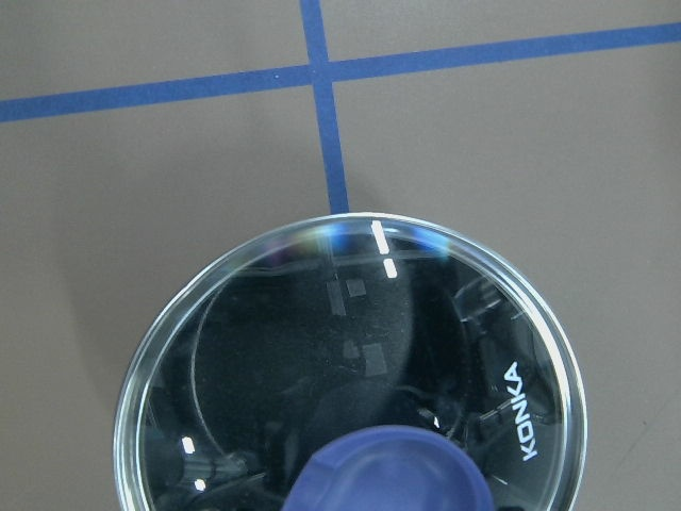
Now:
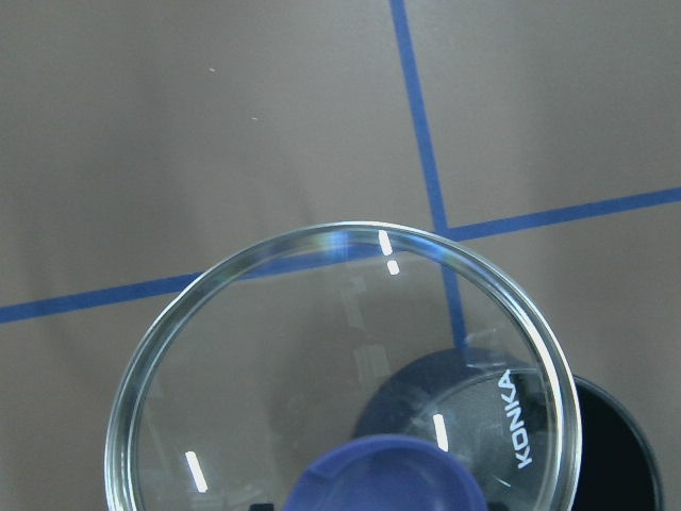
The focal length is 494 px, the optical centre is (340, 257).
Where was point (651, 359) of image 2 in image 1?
[608, 254]
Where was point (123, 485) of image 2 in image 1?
moved
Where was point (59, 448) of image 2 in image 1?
out of view
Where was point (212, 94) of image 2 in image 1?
out of view
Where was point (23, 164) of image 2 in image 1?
out of view
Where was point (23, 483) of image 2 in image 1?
out of view
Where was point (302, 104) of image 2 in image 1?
out of view
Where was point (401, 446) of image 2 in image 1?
moved
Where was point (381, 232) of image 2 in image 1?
moved
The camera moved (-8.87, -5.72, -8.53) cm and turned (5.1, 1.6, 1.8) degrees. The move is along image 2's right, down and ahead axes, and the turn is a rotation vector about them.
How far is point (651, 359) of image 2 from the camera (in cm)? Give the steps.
Same point in image 1: (608, 254)
Lens distortion: small
Corrected for the turn = (608, 254) rotated by (-5.1, -1.6, -1.8) degrees = (592, 290)
Disparity in y = 290 - 359 = -69 px
Pixels from centre = 290 - 257 = 33 px
Depth = (focal length * move down - pixels from centre * move ahead) / disparity = (494 * (-5.72) - 33 * (-8.53)) / (-69) = (-2825.68 - (-281.49)) / (-69) = -2544.19 / (-69) = 36.9 cm
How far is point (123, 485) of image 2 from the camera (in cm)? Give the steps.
Same point in image 1: it moved, so can't triangulate
Depth by eye: about 19.7 cm
